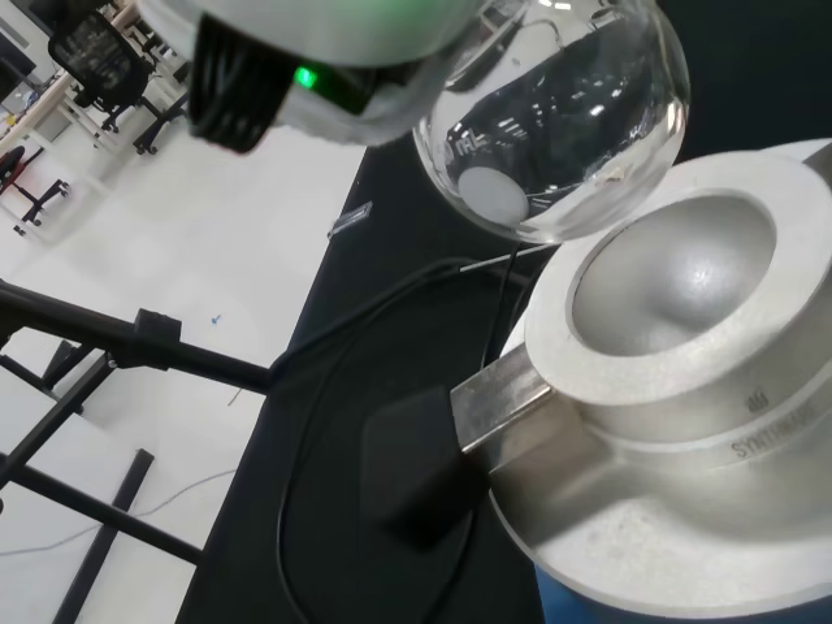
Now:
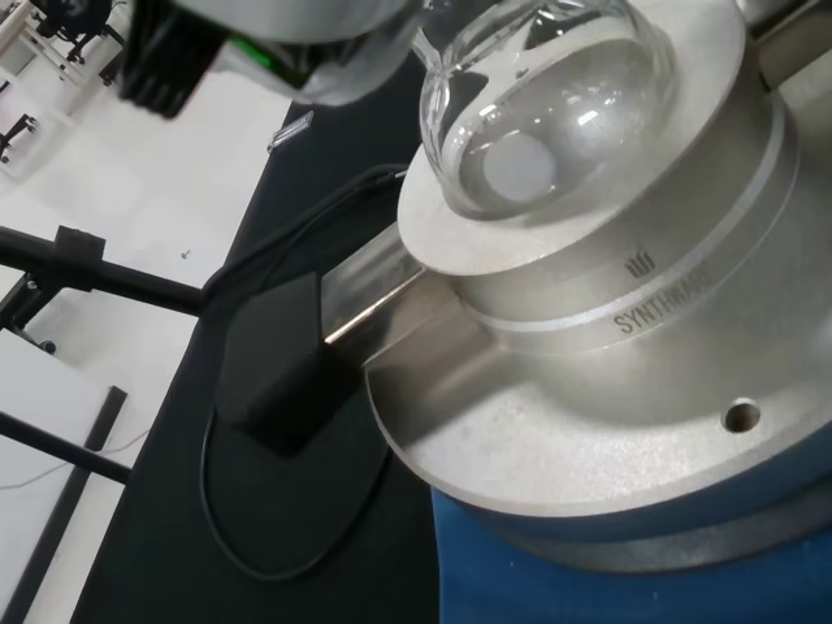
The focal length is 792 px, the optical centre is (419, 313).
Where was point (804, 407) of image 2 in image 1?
out of view
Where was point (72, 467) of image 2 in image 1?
[97, 531]
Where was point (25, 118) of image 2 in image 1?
[58, 184]
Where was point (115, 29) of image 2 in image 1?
[149, 100]
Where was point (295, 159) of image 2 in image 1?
[356, 247]
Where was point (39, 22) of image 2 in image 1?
[77, 93]
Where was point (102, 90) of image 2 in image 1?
[135, 158]
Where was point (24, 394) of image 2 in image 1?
[54, 457]
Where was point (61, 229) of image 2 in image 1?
[142, 312]
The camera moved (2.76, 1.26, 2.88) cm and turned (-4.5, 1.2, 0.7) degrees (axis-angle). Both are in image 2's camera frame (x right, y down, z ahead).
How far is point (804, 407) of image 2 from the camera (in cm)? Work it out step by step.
Same point in image 1: out of view, so can't triangulate
Depth ≈ 12.0 cm
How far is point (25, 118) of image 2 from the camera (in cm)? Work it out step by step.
Same point in image 1: (58, 184)
Lens distortion: small
Without the rotation = (58, 184) rotated by (4.5, -1.2, -0.7) degrees = (30, 122)
Disparity in x = 30 − 25 = 5 px, too small to triangulate
Depth ≈ 513.2 cm
